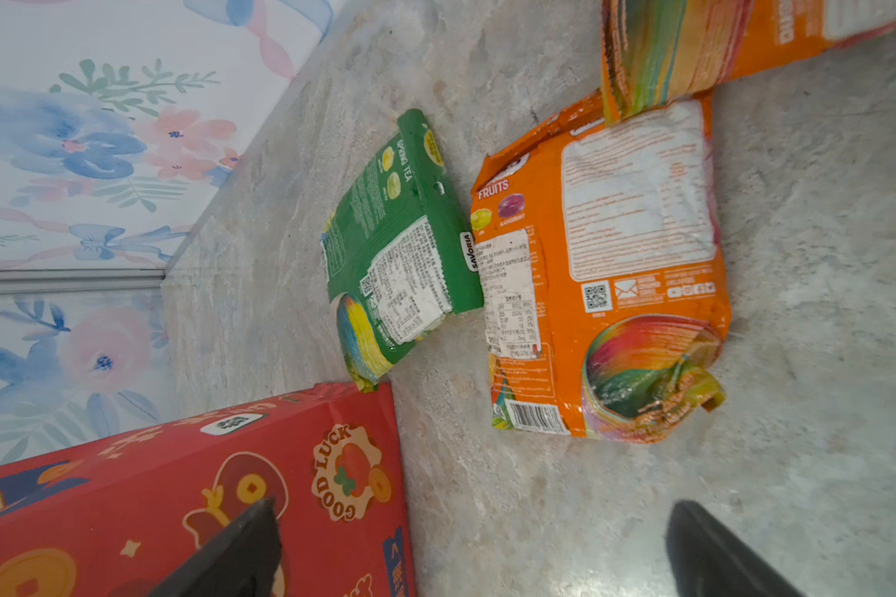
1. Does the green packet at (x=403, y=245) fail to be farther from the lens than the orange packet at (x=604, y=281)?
no
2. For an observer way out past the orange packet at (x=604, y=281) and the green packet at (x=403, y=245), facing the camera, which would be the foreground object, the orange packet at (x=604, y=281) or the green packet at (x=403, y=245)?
the green packet
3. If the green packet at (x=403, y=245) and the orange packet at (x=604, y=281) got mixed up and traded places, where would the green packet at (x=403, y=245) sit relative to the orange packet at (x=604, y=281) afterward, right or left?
right
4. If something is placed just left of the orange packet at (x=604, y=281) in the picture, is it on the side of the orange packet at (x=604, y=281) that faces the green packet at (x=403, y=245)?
yes
